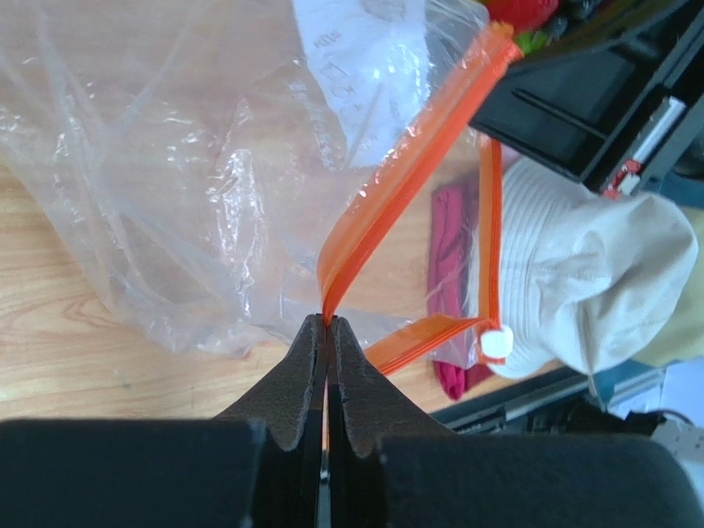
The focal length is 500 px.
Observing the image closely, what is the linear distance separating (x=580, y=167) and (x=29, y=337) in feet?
1.098

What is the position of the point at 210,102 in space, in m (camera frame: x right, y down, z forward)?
(-0.099, -0.112, 0.344)

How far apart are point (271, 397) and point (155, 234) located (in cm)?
28.6

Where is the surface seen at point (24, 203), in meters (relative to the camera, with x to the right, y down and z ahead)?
(-0.197, -0.036, 0.291)

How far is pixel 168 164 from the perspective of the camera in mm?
336

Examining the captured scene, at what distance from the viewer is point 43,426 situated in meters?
0.032

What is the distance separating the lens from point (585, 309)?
505 millimetres

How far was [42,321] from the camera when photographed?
31.0 centimetres

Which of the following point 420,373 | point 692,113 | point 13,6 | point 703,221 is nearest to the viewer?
point 692,113

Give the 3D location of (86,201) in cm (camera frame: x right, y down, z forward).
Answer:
(-16.8, -4.0, 30.9)

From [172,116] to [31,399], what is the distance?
8.20 inches

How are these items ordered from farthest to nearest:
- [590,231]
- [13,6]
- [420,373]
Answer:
[420,373] → [590,231] → [13,6]

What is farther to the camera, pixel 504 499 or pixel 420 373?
pixel 420 373

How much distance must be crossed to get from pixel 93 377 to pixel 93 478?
353 millimetres

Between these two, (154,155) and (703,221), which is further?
(703,221)

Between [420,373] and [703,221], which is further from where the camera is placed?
[703,221]

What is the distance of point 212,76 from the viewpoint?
34.0 centimetres

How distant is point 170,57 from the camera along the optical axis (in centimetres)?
32.1

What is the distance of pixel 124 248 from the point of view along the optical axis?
328 mm

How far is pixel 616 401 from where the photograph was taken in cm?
79.7

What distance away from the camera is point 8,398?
1.010 feet

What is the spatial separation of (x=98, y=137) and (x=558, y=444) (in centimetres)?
33.5

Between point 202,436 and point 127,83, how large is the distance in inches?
13.08
